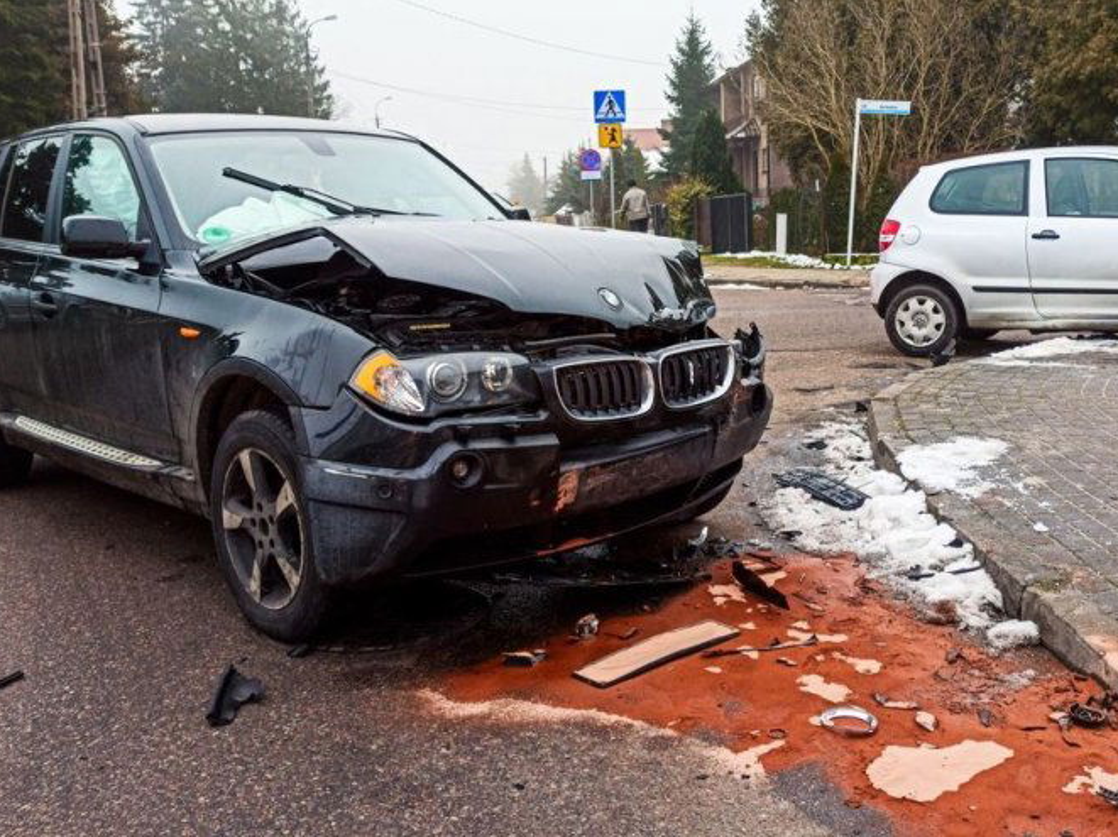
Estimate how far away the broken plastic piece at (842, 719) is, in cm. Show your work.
Endpoints: (814, 721), (879, 721)
Physical size: about 17.7 cm
Size in the image = 879 - 814 = 65 px
Focal length: about 1150 px
Distance = focal length * physical size / size in the image = 1150 * 17.7 / 65 = 313.2 cm
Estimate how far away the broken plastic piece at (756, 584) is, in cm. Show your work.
Endpoints: (731, 566), (788, 609)
Physical size: about 26.2 cm
Size in the image = sqrt((788 - 731)^2 + (609 - 566)^2) = 71 px
Distance = focal length * physical size / size in the image = 1150 * 26.2 / 71 = 424.4 cm
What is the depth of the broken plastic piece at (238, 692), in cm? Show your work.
Endpoints: (249, 675), (214, 727)
Physical size: about 18.7 cm
Size in the image = sqrt((249 - 214)^2 + (727 - 675)^2) = 63 px
Distance = focal length * physical size / size in the image = 1150 * 18.7 / 63 = 341.3 cm
